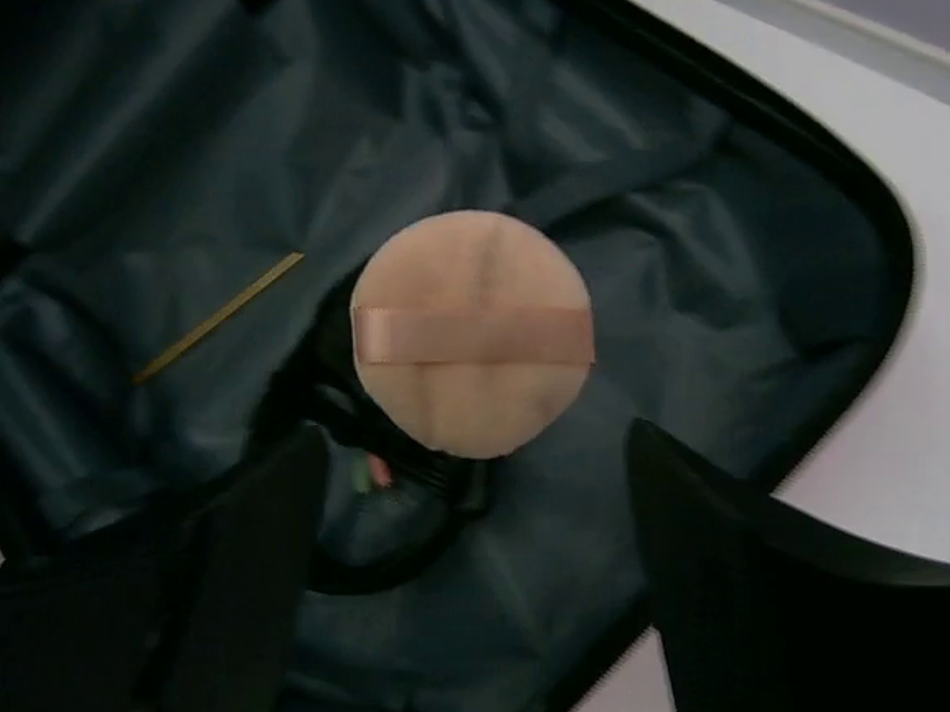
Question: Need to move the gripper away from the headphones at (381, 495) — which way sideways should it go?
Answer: Right

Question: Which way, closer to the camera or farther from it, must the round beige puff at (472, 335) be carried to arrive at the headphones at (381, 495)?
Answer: Farther

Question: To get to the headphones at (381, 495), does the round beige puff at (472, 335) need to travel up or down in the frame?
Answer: Down

